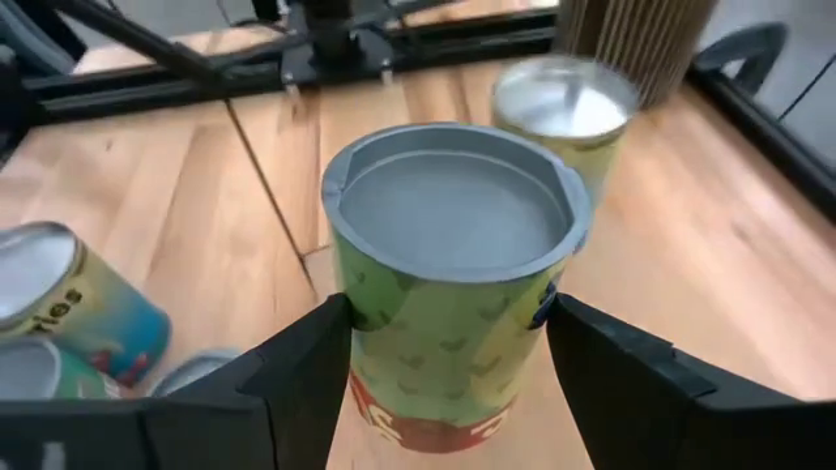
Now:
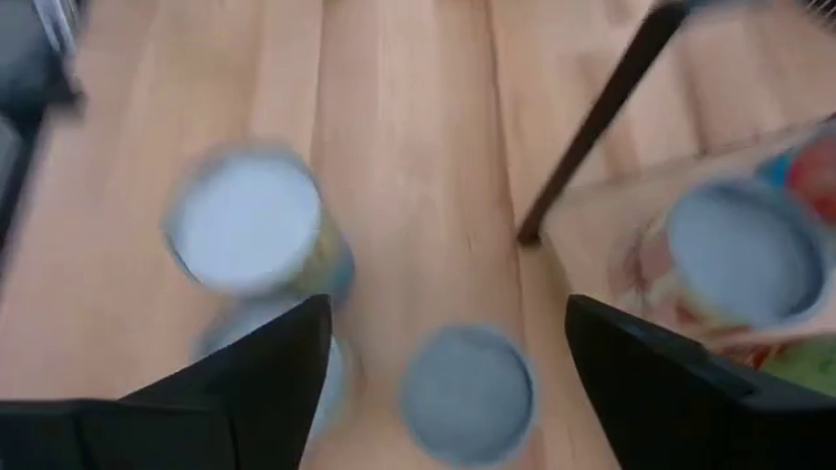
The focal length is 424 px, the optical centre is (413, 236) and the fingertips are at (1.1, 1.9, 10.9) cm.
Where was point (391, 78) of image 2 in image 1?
[232, 188]
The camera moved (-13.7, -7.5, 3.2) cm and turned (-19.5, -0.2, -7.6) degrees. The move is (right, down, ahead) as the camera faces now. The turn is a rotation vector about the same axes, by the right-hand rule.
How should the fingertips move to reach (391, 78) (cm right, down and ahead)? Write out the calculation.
Match in image 1: (232, 188)
Lens distortion: small
Without the rotation = (232, 188) rotated by (19.5, 0.2, 7.6) degrees = (232, 2)
Parallax in x = 232 - 391 = -159 px
Pixels from centre = 232 - 413 = -181 px
Depth = (focal length * move right - pixels from centre * move ahead) / parallax = (424 * (-13.7) - (-181) * 3.2) / (-159) = (-5808.8 - (-579.2)) / (-159) = -5229.6 / (-159) = 32.9 cm
Right of the camera = (x - centre x) * depth / focal length = (391 - 413) * 32.9 / 424 = -1.7 cm
Down from the camera = (y - centre y) * depth / focal length = (78 - 236) * 32.9 / 424 = -12.3 cm
Offset = (right, down, depth) - fingertips = (-1.7, -12.3, 32.9) - (1.1, 1.9, 10.9) = (-2.8, -14.2, 22.0) cm
Between the fingers? no
